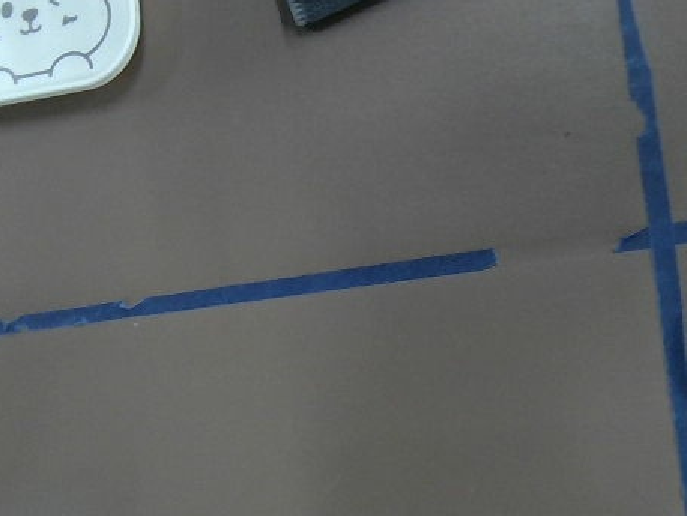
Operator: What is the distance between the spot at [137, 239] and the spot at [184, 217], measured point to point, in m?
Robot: The spot at [184, 217] lies at a distance from the spot at [137, 239] of about 0.030 m.
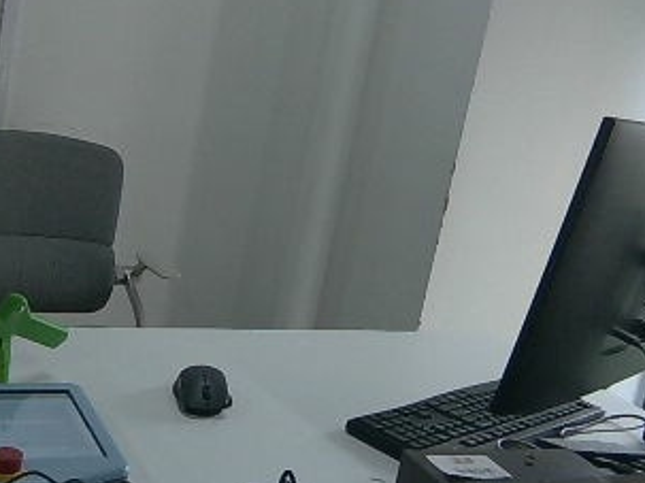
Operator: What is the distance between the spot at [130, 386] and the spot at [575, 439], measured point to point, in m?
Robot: The spot at [575, 439] lies at a distance from the spot at [130, 386] of about 0.600 m.
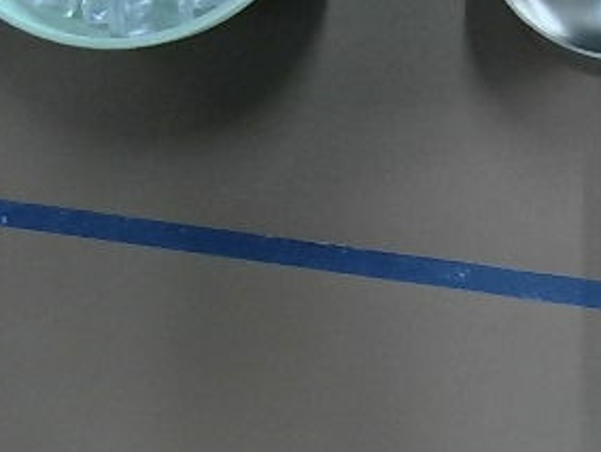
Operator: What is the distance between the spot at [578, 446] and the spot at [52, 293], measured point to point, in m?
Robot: The spot at [52, 293] lies at a distance from the spot at [578, 446] of about 0.200 m.
